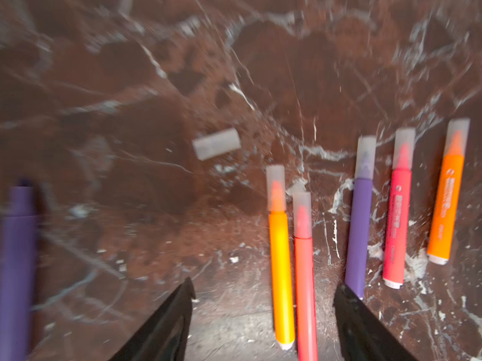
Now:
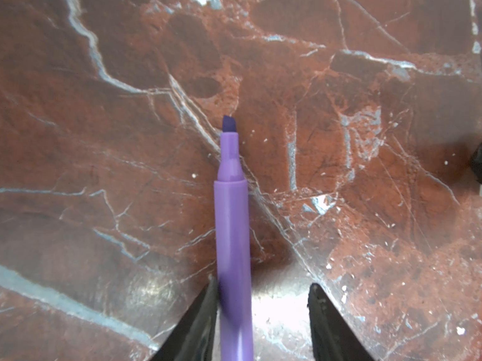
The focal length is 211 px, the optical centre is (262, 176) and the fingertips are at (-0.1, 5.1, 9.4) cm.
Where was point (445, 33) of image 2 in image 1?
[133, 74]
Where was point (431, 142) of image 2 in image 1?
[152, 141]
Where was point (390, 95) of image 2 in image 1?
[108, 126]
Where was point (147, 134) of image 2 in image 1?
out of view
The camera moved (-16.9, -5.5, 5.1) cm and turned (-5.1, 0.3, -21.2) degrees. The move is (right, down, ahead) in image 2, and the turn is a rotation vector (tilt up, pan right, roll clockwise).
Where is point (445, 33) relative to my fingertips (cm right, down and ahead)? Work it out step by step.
Match in image 1: (133, 74)
Lens distortion: small
With the camera's turn undone = (133, 74) rotated by (5.1, -0.3, 21.2) degrees = (176, 6)
Parallax in x = 176 - 445 = -269 px
Pixels from centre = 176 - 262 = -86 px
Depth = (focal length * move right - pixels from centre * move ahead) / parallax = (211 * (-16.9) - (-86) * 5.1) / (-269) = (-3565.9 - (-438.6)) / (-269) = -3127.3 / (-269) = 11.6 cm
Right of the camera: about 10.1 cm
Down from the camera: about -7.4 cm
Offset = (right, down, depth) - fingertips = (10.1, -7.4, 11.6) - (-0.1, 5.1, 9.4) = (10.2, -12.5, 2.2) cm
Is that point where the fingertips would close? no
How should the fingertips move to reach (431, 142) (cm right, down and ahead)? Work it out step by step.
Match in image 1: (152, 141)
Lens distortion: small
With the camera's turn undone = (152, 141) rotated by (5.1, -0.3, 21.2) degrees = (172, 83)
Parallax in x = 172 - 431 = -259 px
Pixels from centre = 172 - 262 = -90 px
Depth = (focal length * move right - pixels from centre * move ahead) / parallax = (211 * (-16.9) - (-90) * 5.1) / (-259) = (-3565.9 - (-459)) / (-259) = -3106.9 / (-259) = 12.0 cm
Right of the camera = (x - centre x) * depth / focal length = (431 - 262) * 12.0 / 211 = 9.6 cm
Down from the camera = (y - centre y) * depth / focal length = (142 - 176) * 12.0 / 211 = -1.9 cm
Offset = (right, down, depth) - fingertips = (9.6, -1.9, 12.0) - (-0.1, 5.1, 9.4) = (9.7, -7.0, 2.6) cm
Is that point where the fingertips would close? no
